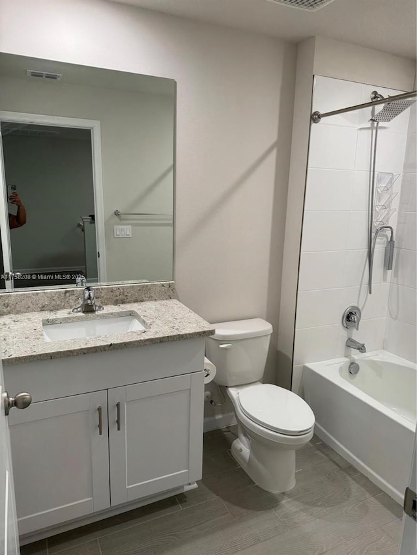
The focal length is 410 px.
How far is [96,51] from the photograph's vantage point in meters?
1.88

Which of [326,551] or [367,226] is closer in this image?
[326,551]

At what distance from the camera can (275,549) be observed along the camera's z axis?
68.4 inches

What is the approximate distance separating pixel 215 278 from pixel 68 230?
87 cm

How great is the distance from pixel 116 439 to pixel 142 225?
3.40 ft

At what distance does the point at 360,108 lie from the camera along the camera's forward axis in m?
2.00

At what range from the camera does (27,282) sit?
1.93m

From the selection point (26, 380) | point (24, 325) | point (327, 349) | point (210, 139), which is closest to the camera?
point (26, 380)

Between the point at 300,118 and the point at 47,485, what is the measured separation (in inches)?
87.4

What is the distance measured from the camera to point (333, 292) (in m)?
2.60

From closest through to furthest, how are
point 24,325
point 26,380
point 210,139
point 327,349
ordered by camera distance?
point 26,380, point 24,325, point 210,139, point 327,349

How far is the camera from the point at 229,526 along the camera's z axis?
1.85 metres

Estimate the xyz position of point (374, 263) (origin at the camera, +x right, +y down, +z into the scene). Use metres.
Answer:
(1.10, -0.09, 2.70)

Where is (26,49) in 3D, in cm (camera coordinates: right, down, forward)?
(-78, -98, 175)

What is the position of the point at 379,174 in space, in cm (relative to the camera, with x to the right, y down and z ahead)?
(107, -65, 256)

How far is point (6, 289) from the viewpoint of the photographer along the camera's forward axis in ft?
6.22

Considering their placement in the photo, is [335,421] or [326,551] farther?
[335,421]

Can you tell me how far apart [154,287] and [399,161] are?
1762mm

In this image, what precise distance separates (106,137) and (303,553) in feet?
6.78

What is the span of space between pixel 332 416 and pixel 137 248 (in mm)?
1511

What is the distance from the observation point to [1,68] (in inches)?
67.8

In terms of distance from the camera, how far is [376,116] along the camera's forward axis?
237 centimetres

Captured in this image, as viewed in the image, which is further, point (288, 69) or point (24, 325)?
point (288, 69)
